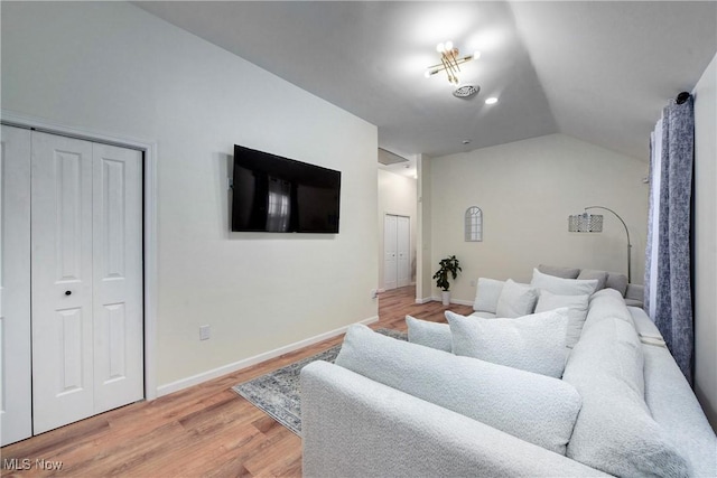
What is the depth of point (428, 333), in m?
1.403
